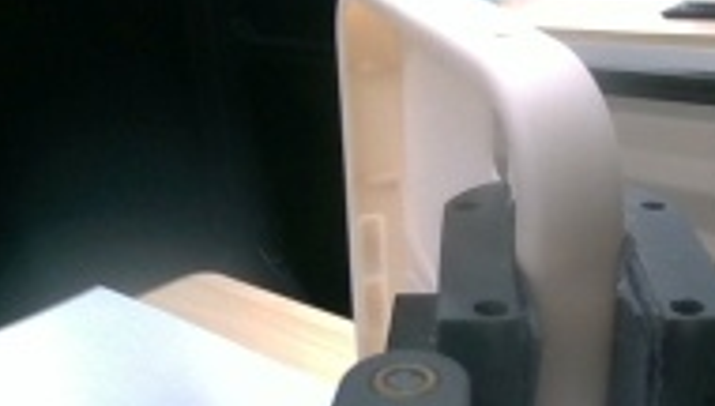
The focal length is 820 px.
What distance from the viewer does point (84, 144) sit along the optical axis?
5.361 ft

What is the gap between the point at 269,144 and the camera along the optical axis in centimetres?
170.3

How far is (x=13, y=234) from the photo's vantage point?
157.2cm

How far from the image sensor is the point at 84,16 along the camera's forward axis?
5.226 ft

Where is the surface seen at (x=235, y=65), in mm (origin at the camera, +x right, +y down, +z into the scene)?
(-234, -273, 1678)

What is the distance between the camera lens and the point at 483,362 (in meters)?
0.08

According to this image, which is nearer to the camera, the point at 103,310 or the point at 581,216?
the point at 581,216

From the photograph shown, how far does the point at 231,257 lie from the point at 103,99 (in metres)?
0.43

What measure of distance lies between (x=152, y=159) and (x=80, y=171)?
146 millimetres

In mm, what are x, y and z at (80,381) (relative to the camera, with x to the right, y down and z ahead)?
(-189, 125, 603)

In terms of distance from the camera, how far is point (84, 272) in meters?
1.68

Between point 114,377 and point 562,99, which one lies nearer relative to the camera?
point 562,99

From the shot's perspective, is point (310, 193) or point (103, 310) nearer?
point (103, 310)

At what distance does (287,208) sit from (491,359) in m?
1.66

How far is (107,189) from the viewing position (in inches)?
66.17

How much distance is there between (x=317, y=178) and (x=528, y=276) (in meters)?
1.55

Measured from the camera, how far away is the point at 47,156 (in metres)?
1.59
